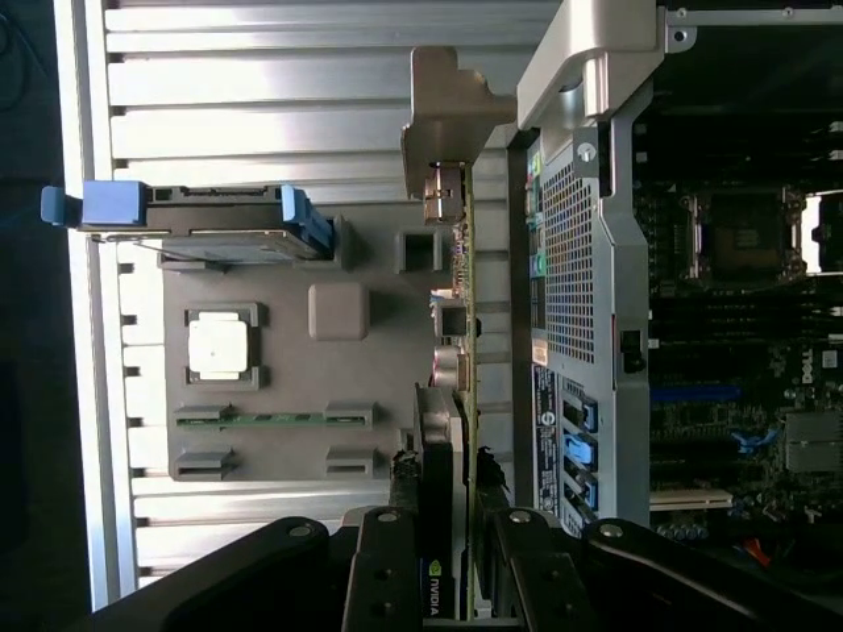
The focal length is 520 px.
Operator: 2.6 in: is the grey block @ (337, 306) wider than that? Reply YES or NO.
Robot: NO
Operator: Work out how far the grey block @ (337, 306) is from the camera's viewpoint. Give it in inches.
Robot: The camera is 10.1 in from the grey block @ (337, 306).
